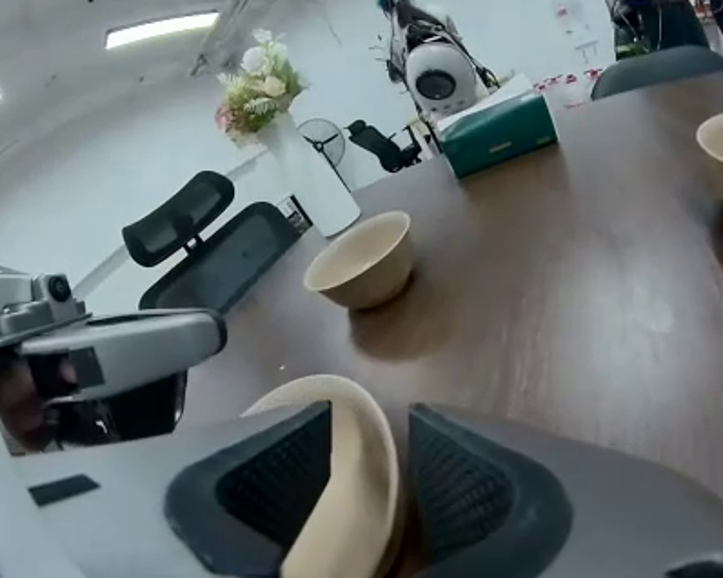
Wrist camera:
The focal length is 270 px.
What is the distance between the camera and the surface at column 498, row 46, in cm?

The depth is 189.5 cm.

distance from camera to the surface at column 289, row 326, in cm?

It's 32.0 cm away.

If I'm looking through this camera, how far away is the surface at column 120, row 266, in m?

It's 2.332 m away.

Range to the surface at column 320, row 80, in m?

Its depth is about 3.024 m.

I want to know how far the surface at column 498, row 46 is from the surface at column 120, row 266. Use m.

About 4.362 m, straight-line.

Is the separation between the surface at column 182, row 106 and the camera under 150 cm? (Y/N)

N.

